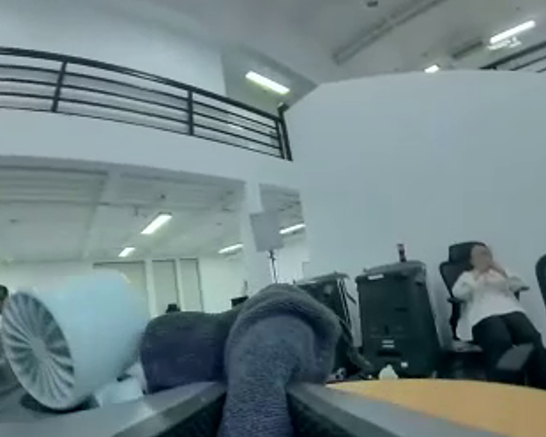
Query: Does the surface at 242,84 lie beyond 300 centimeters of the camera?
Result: yes
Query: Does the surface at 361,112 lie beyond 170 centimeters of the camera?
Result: yes
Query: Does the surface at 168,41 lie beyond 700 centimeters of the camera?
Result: no
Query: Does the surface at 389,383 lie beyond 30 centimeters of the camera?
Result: yes
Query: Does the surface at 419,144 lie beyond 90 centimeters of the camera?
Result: yes
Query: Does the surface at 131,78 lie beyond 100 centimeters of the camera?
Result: yes
